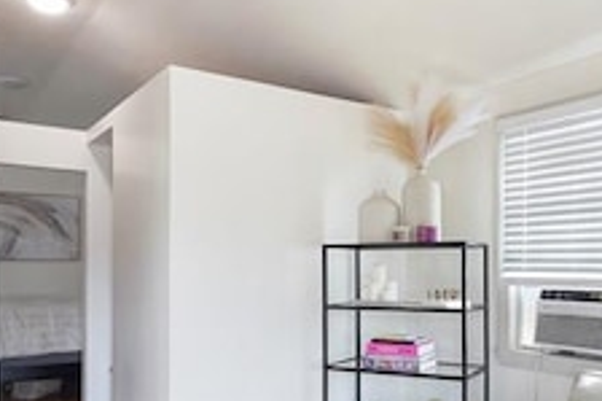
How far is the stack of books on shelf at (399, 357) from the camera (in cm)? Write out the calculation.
Edges: (363, 352), (435, 356)
Physical size: about 36.9 cm
Apparent size = sqrt((435 - 363)^2 + (356 - 352)^2) = 72 px
Focal length: about 600 px
Depth = focal length * physical size / apparent size = 600 * 36.9 / 72 = 307.5 cm
